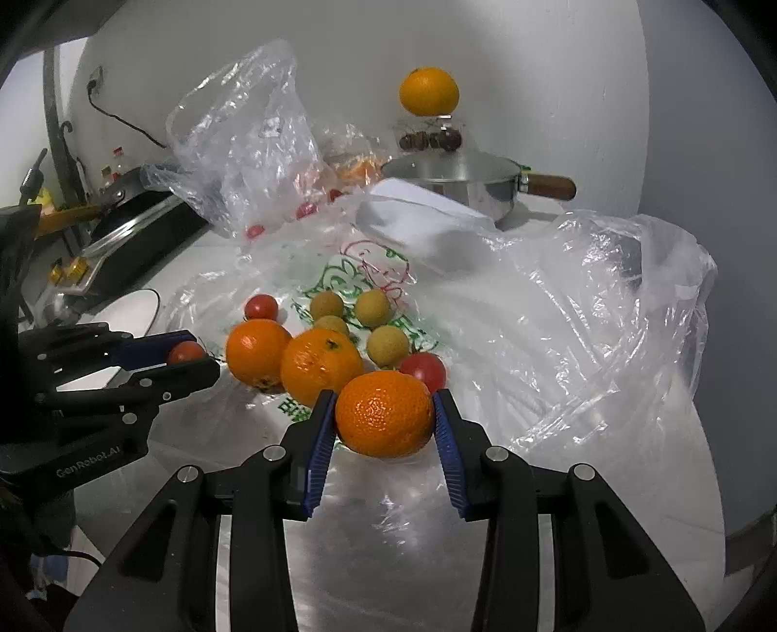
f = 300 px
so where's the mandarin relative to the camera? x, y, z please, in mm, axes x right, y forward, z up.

0, 100, -33

